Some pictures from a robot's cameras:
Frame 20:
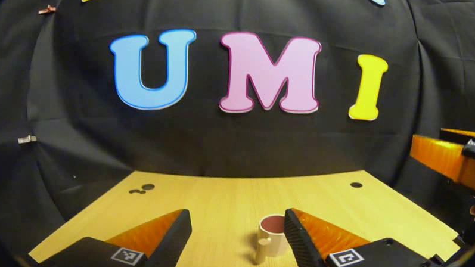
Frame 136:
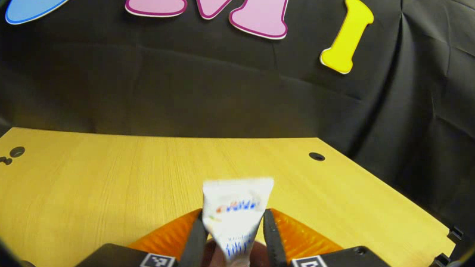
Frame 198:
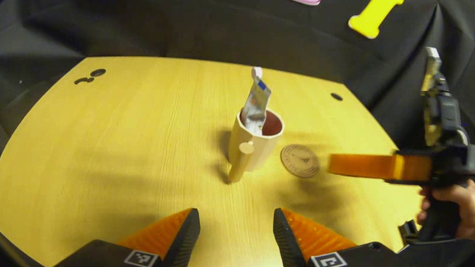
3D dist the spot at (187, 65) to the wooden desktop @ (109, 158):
0.42 m.
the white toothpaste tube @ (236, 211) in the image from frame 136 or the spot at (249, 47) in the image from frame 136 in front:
The white toothpaste tube @ (236, 211) in the image from frame 136.
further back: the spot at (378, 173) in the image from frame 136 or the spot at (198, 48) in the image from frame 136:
The spot at (378, 173) in the image from frame 136.
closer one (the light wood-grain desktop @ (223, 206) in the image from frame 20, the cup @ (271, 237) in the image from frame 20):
The cup.
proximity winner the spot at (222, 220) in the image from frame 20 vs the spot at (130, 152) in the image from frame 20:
The spot at (222, 220) in the image from frame 20.
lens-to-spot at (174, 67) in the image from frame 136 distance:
0.35 m.
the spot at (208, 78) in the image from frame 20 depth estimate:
0.61 m.
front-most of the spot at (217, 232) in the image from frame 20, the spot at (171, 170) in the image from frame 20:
The spot at (217, 232) in the image from frame 20.
